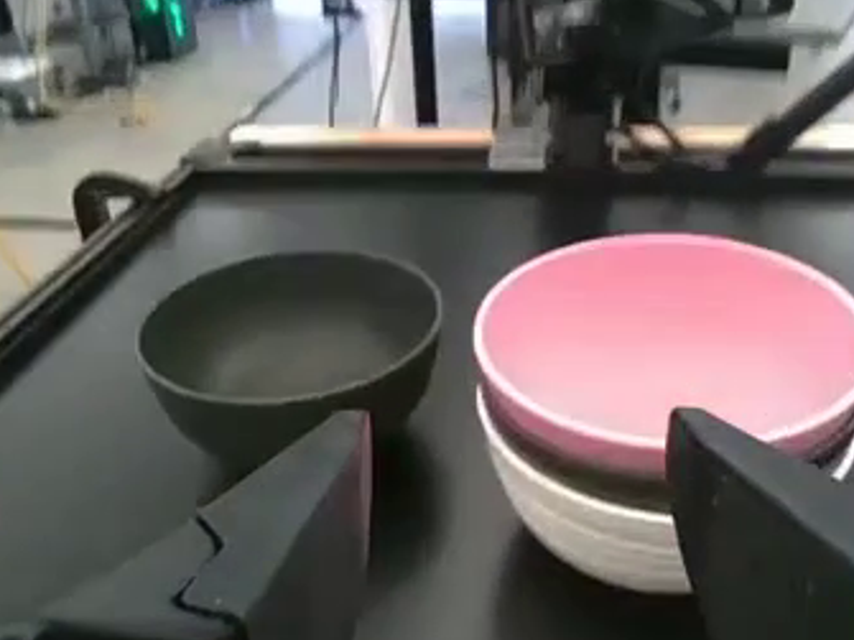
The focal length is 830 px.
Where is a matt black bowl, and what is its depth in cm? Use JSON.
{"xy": [291, 340], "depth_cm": 47.2}
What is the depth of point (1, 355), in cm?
53.1
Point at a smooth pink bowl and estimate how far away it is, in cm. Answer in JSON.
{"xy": [641, 325], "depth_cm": 39.2}
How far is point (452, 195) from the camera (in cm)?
73.6
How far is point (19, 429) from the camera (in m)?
0.467
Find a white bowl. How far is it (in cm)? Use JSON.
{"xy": [613, 541], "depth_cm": 29.4}
